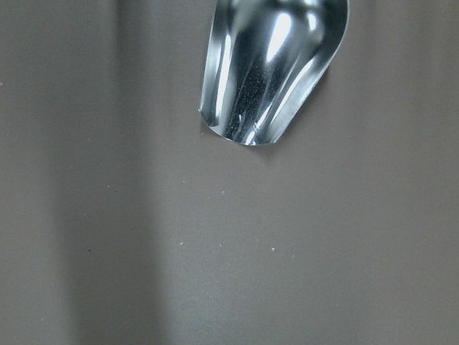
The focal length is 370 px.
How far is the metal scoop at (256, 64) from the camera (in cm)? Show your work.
True span ≈ 9.2 cm
Endpoints: (206, 57), (321, 74)
Apparent span = sqrt((321 - 206)^2 + (74 - 57)^2) = 116 px
Distance = focal length * true span / apparent span = 370 * 9.2 / 116 = 29.3 cm
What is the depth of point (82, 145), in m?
0.317
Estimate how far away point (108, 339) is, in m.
0.345
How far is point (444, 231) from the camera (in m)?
0.328
